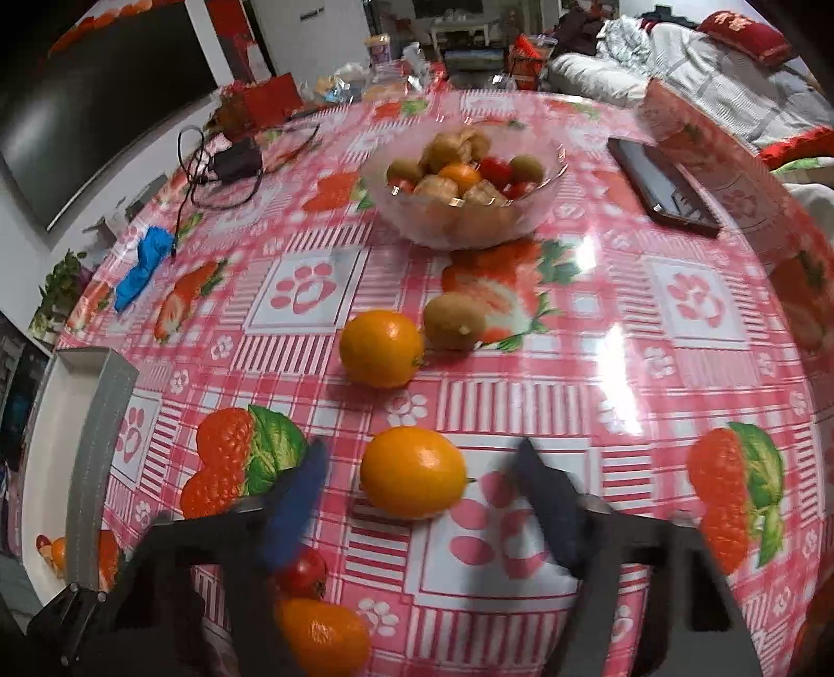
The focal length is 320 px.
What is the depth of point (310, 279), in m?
0.193
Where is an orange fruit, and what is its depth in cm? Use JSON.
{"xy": [412, 473], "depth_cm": 9.7}
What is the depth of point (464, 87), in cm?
54.9
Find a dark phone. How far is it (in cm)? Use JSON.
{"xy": [670, 200], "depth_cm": 18.0}
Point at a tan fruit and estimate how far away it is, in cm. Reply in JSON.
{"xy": [453, 318], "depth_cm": 13.5}
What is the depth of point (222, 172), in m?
0.317
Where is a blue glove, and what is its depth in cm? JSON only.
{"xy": [157, 243], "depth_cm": 26.0}
